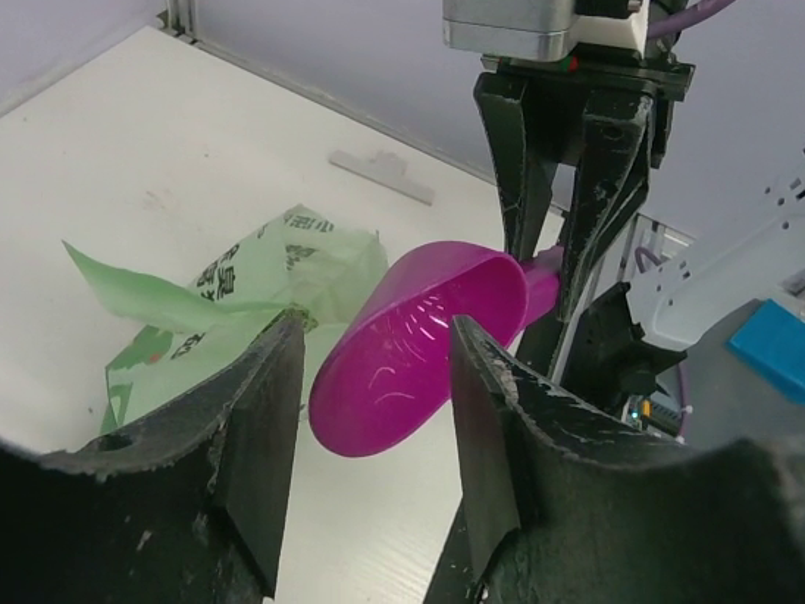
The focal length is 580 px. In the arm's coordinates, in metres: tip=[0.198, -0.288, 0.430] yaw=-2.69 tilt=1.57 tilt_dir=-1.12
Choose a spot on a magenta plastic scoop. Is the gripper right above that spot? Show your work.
Magenta plastic scoop: at (384, 379)
Going straight down, the gripper lands at: (354, 389)
Gap right in the picture ≈ 0.012 m
Gap up in the picture ≈ 0.010 m
Picture right, in the arm's axes = (cos(yaw), sin(yaw)) = (cos(-2.69), sin(-2.69)) = (-0.900, -0.436)
Picture up, in the arm's axes = (-sin(yaw), cos(yaw)) = (0.436, -0.900)
Move = gap right × picture right + gap up × picture up = 0.012 × (-0.900, -0.436) + 0.010 × (0.436, -0.900) = (-0.006, -0.014) m
Goal = tip + move = (0.198, -0.288) + (-0.006, -0.014) = (0.192, -0.302) m
Length of the move = √((-0.006)² + (-0.014)²) = 0.015 m
Lined up (within 0.02 m)? 0.015 < 0.02, so yes
